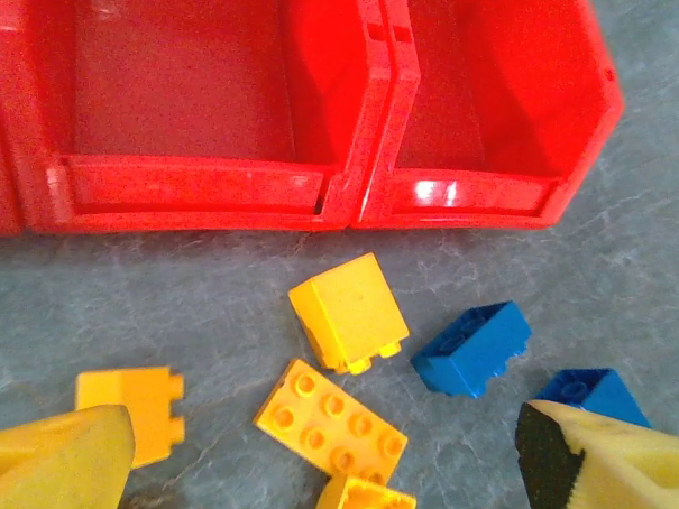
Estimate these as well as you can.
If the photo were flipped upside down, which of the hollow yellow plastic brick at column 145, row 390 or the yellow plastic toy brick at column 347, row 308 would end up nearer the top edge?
the hollow yellow plastic brick
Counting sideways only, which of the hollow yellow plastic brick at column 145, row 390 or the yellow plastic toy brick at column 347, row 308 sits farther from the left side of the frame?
the yellow plastic toy brick
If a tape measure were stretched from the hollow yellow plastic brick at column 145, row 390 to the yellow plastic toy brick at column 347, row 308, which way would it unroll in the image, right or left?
right
